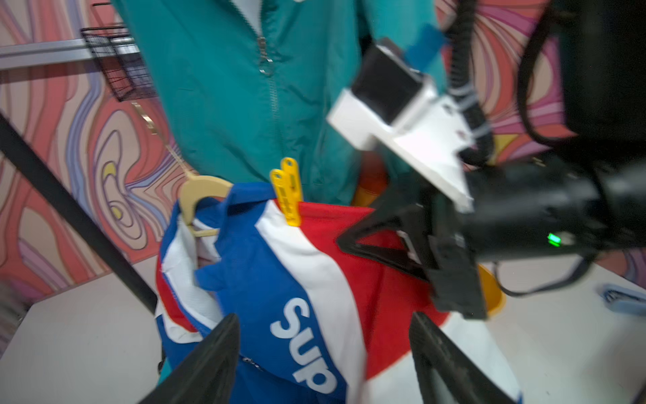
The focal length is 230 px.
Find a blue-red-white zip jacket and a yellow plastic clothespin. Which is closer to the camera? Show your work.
Blue-red-white zip jacket: pixel (244, 279), depth ≈ 22.0 cm
Yellow plastic clothespin: pixel (287, 196), depth ≈ 19.3 cm
Compare the depths: 19.3 < 22.0
Closer to the camera: yellow plastic clothespin
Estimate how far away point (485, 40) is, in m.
0.561
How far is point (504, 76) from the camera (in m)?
0.546
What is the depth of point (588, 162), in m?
0.115
